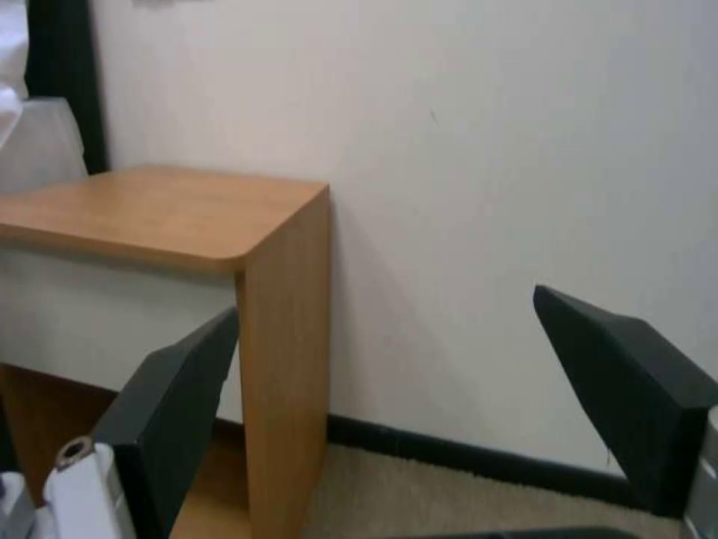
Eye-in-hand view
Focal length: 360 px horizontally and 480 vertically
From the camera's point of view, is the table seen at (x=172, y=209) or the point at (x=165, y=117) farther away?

The point at (x=165, y=117).

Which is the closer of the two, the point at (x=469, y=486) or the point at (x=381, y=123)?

The point at (x=381, y=123).

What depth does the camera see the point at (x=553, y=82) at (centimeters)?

56.5 centimetres.

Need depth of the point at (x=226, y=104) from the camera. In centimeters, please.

69.0 centimetres.

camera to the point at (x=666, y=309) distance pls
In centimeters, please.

61.5 centimetres.

